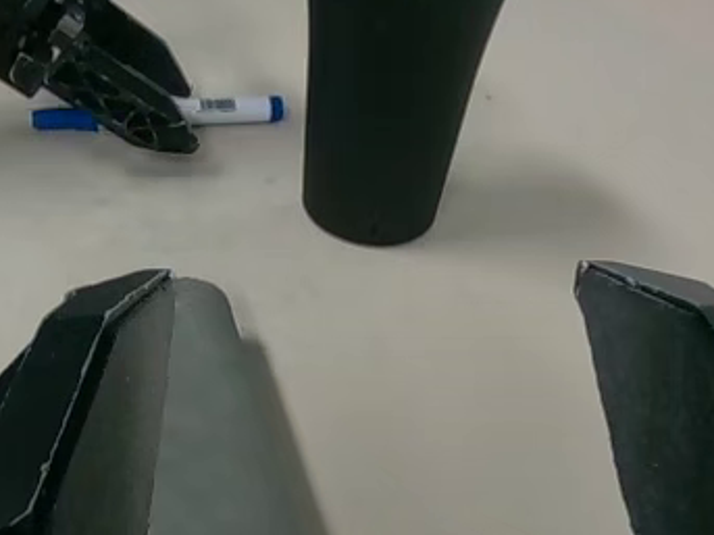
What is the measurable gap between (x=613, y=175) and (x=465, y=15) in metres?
0.174

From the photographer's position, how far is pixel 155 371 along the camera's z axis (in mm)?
91

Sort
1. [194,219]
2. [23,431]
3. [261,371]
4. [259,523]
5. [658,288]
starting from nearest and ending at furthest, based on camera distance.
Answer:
1. [23,431]
2. [658,288]
3. [259,523]
4. [261,371]
5. [194,219]

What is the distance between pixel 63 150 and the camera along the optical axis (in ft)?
1.194

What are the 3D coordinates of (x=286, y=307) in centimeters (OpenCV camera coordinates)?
(-2.7, 1.4, 30.2)

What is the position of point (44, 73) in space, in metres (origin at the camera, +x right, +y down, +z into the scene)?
(-0.133, -0.082, 0.333)

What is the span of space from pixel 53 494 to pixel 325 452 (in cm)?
19.1

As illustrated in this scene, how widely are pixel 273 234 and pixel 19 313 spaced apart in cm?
10.7

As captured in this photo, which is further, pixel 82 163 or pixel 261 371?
pixel 82 163

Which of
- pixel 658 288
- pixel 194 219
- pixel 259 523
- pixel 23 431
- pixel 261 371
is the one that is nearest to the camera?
pixel 23 431

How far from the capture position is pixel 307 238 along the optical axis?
13.35 inches

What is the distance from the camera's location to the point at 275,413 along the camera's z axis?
0.849 feet

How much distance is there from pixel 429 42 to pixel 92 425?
23.8 centimetres

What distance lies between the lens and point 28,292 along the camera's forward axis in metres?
0.287

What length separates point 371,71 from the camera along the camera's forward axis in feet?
0.964

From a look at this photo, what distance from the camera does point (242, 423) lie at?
0.235m

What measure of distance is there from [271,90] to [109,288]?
37.4 centimetres

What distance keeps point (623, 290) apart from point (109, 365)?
5.7cm

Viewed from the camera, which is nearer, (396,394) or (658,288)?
(658,288)

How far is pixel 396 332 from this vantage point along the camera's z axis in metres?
0.301

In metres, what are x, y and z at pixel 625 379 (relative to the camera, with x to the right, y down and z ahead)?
(0.029, 0.012, 0.094)

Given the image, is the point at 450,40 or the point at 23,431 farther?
the point at 450,40

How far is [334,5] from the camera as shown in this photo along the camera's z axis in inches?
11.17
